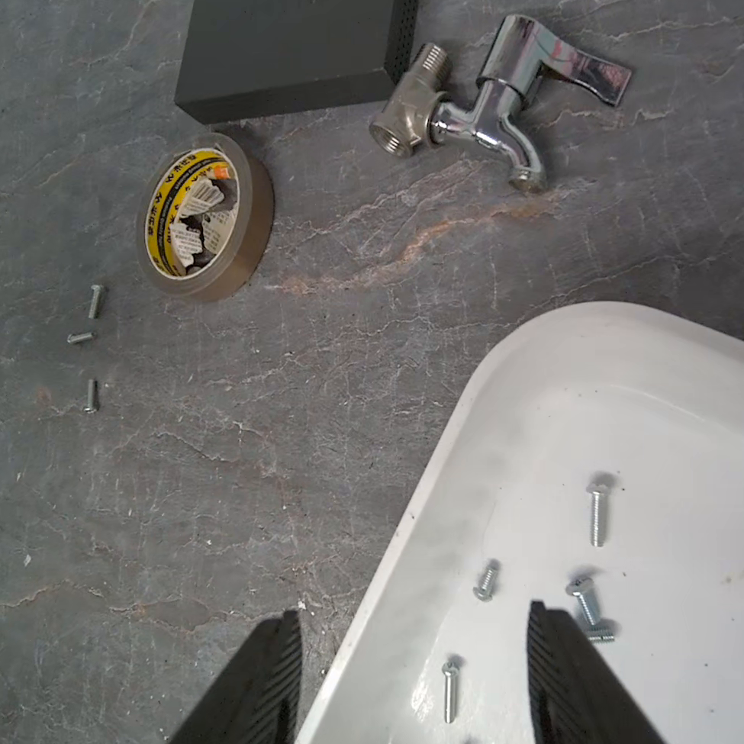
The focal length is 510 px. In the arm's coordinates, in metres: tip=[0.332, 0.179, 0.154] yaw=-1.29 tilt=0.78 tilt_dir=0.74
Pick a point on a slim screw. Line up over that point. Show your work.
Slim screw: pixel (452, 668)
Going straight down, the gripper lands at: (546, 562)
Gap right in the image ≈ -0.043 m
Gap up in the image ≈ -0.045 m
Image right, in the arm's axes = (cos(yaw), sin(yaw)) = (cos(-1.29), sin(-1.29)) = (0.277, -0.961)
Image up, in the arm's axes = (-sin(yaw), cos(yaw)) = (0.961, 0.277)
Move = gap right × image right + gap up × image up = -0.043 × (0.277, -0.961) + (-0.045) × (0.961, 0.277) = (-0.055, 0.029) m
New position = tip + move = (0.332, 0.179) + (-0.055, 0.029) = (0.277, 0.208) m
Distance to move = √((-0.055)² + 0.029²) = 0.062 m
Lined up before the move (within 0.02 m)? 0.062 ≥ 0.02, so no
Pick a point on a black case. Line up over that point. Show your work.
Black case: pixel (299, 38)
Going straight down, the gripper lands at: (546, 562)
Gap right in the image ≈ -0.128 m
Gap up in the image ≈ 0.270 m
Image right, in the arm's axes = (cos(yaw), sin(yaw)) = (cos(-1.29), sin(-1.29)) = (0.277, -0.961)
Image up, in the arm's axes = (-sin(yaw), cos(yaw)) = (0.961, 0.277)
Move = gap right × image right + gap up × image up = -0.128 × (0.277, -0.961) + 0.270 × (0.961, 0.277) = (0.224, 0.198) m
New position = tip + move = (0.332, 0.179) + (0.224, 0.198) = (0.556, 0.377) m
Distance to move = √(0.224² + 0.198²) = 0.299 m
Lined up before the move (within 0.02 m)? 0.299 ≥ 0.02, so no
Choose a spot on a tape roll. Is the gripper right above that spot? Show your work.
Tape roll: pixel (218, 162)
Going straight down, the gripper lands at: (546, 562)
Gap right in the image ≈ -0.197 m
Gap up in the image ≈ 0.218 m
Image right, in the arm's axes = (cos(yaw), sin(yaw)) = (cos(-1.29), sin(-1.29)) = (0.277, -0.961)
Image up, in the arm's axes = (-sin(yaw), cos(yaw)) = (0.961, 0.277)
Move = gap right × image right + gap up × image up = -0.197 × (0.277, -0.961) + 0.218 × (0.961, 0.277) = (0.155, 0.250) m
New position = tip + move = (0.332, 0.179) + (0.155, 0.250) = (0.487, 0.429) m
Distance to move = √(0.155² + 0.250²) = 0.294 m
Lined up (within 0.02 m)? 0.294 ≥ 0.02, so no
